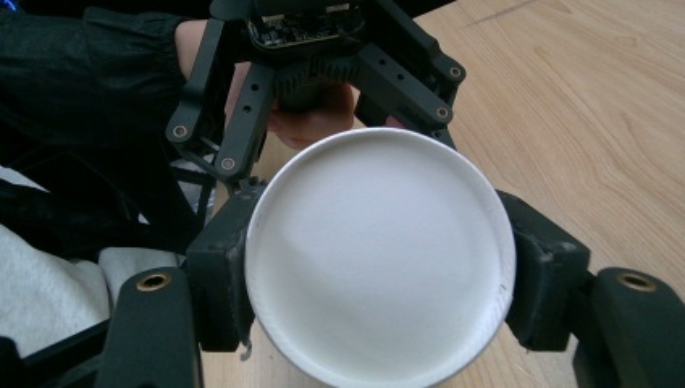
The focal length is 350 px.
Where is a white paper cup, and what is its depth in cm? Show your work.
Position in the image: (382, 254)
Edge pixels: (246, 257), (514, 257)
Size in pixels = 514 - 246 = 268 px
Actual size ~ 5.7 cm
Depth = focal length * actual size / size in pixels = 350 * 5.7 / 268 = 7.4 cm
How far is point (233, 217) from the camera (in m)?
0.081
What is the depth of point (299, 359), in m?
0.072
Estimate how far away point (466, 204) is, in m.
0.078
